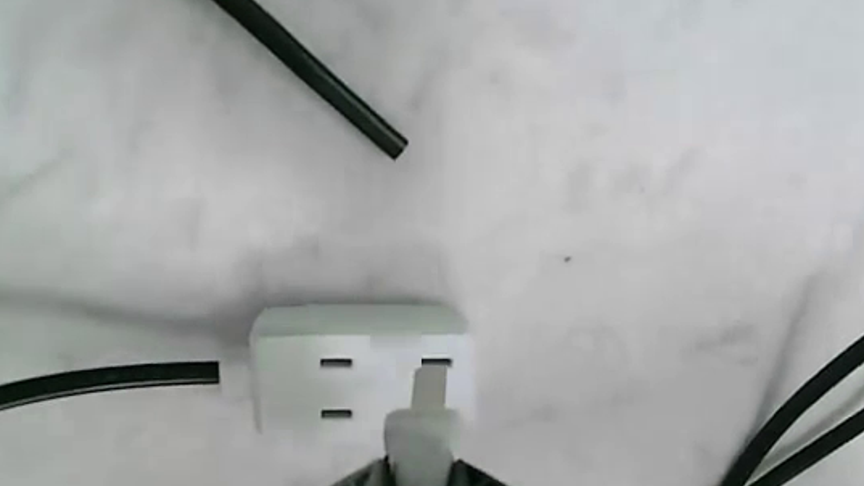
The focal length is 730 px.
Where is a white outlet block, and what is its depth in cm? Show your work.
Position in the image: (335, 367)
Endpoints: (251, 370), (472, 370)
Apparent span = 472 − 251 = 221 px
Actual span ≈ 5.0 cm
Depth = focal length × actual span / apparent span = 730 × 5.0 / 221 = 16.5 cm
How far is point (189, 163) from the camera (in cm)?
15.3
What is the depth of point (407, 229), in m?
0.164
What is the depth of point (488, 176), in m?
0.162
